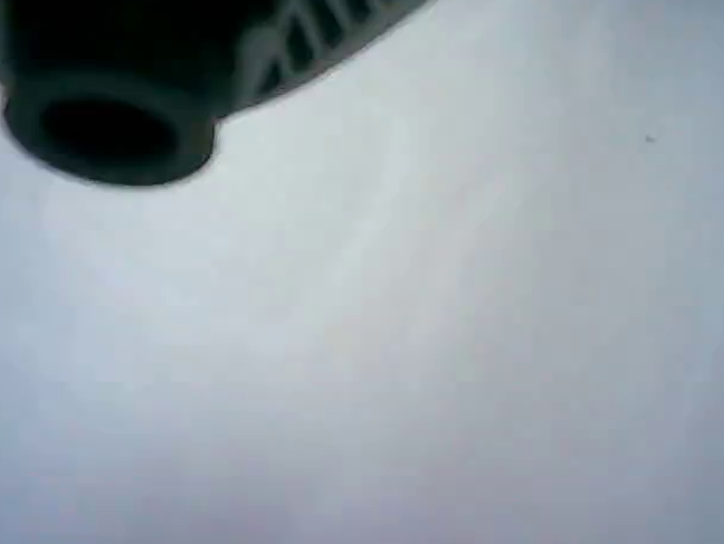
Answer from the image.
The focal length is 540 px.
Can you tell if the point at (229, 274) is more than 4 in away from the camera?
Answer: Yes
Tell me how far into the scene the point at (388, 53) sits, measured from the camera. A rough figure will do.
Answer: 9 in
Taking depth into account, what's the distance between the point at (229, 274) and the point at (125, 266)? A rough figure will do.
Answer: 2 in
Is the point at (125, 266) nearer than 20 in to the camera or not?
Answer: Yes
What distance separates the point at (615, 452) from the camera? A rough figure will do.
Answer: 10 in
